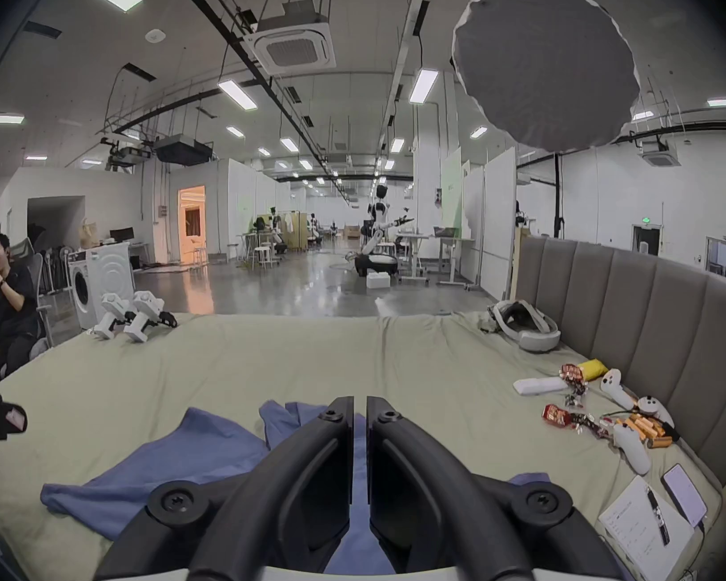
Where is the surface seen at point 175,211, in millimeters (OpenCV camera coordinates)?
(-5492, -2355, 5906)

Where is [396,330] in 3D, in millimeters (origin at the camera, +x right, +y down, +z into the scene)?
(116, 139, 869)

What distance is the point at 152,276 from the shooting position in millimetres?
4763

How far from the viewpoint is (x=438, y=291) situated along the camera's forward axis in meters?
3.441

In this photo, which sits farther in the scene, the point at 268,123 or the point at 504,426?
the point at 268,123

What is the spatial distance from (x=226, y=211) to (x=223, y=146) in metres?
2.146

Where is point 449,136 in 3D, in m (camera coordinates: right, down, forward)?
(2.135, -3.788, 5.279)

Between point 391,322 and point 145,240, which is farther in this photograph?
point 145,240

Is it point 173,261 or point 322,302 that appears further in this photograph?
point 173,261

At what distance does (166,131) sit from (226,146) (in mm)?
1965

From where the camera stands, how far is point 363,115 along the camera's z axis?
6120 mm

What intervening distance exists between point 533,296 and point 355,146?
7.780 meters

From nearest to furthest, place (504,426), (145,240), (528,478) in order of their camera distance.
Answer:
(528,478), (504,426), (145,240)

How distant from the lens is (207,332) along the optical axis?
0.805 meters

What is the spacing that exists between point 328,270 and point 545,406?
4663 millimetres

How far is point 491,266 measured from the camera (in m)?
2.973

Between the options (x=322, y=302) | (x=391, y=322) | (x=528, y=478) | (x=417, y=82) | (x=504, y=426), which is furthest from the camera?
(x=417, y=82)

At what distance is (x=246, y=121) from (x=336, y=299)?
6.280 m

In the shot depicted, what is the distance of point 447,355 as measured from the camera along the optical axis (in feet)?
2.239

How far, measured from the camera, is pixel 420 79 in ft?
10.654

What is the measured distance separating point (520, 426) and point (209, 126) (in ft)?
27.381

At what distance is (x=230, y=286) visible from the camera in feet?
12.690

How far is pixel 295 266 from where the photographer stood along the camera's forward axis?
17.236 feet
